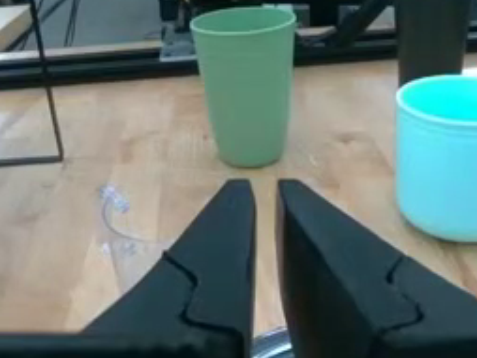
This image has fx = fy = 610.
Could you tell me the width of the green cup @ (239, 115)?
Around 6.9 centimeters
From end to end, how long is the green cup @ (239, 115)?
Around 13.7 centimeters
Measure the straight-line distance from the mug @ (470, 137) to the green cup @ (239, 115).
Around 19.2 centimeters
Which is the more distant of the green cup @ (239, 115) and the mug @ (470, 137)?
The green cup
